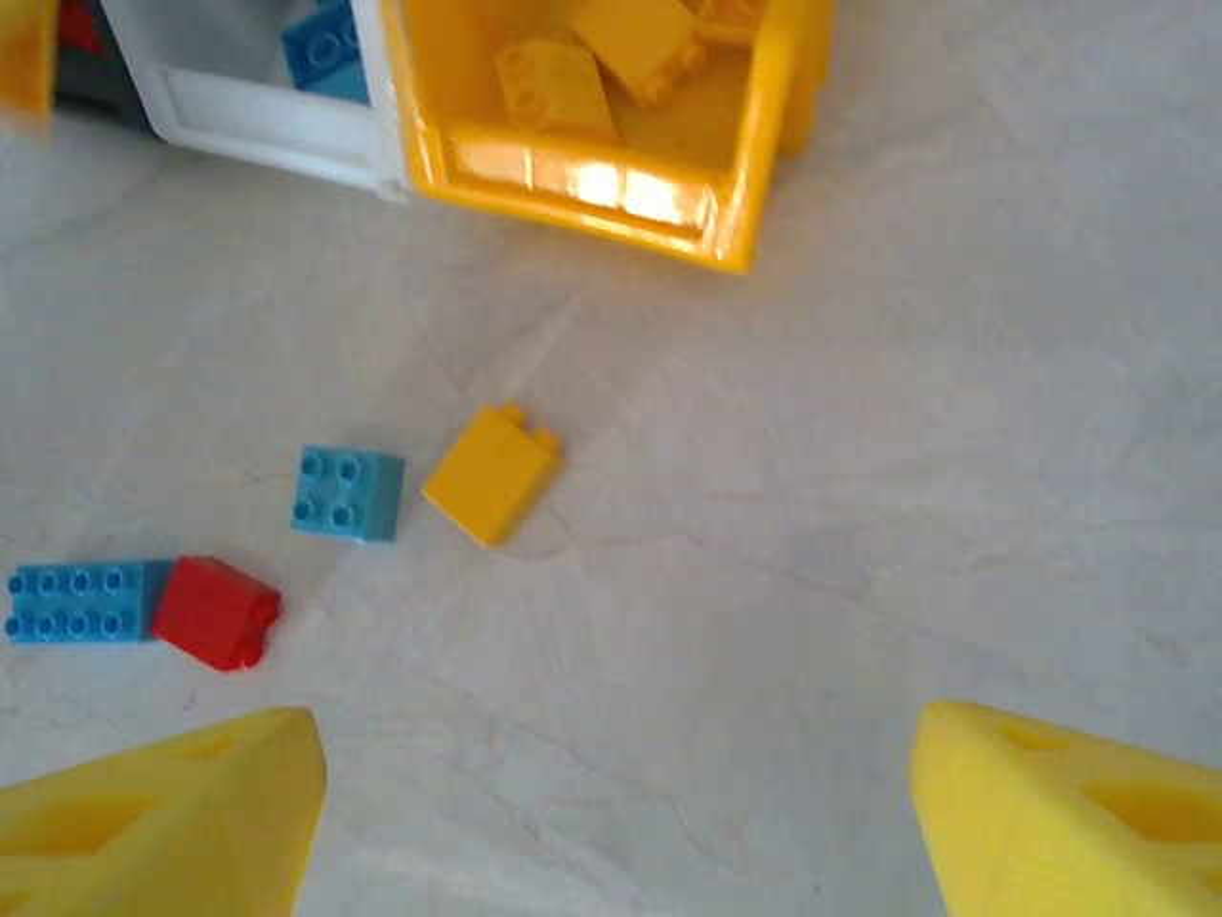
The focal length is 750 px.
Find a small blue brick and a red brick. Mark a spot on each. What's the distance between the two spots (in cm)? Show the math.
Small blue brick: at (348, 491), depth: about 26.2 cm
Red brick: at (216, 610), depth: about 27.5 cm
Offset across the image: about 6.9 cm
Depth offset = 27.5 - 26.2 = 1.3 cm
Distance = sqrt(offset across the image^2 + depth offset^2) = sqrt(6.9^2 + 1.3^2) = 7.0 cm
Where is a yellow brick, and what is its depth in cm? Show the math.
Position in the image: (493, 474)
Opposite edges: (455, 441), (535, 502)
Span in pixels = sqrt((535 - 455)^2 + (502 - 441)^2) = 101 px
Physical span: about 3.5 cm
Distance from the camera = focal length * physical span / span in pixels = 750 * 3.5 / 101 = 26.0 cm
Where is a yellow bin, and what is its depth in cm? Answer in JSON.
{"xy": [749, 169], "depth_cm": 20.5}
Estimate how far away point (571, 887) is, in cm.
24.3
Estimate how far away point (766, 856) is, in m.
0.23
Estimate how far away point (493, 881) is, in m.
0.25
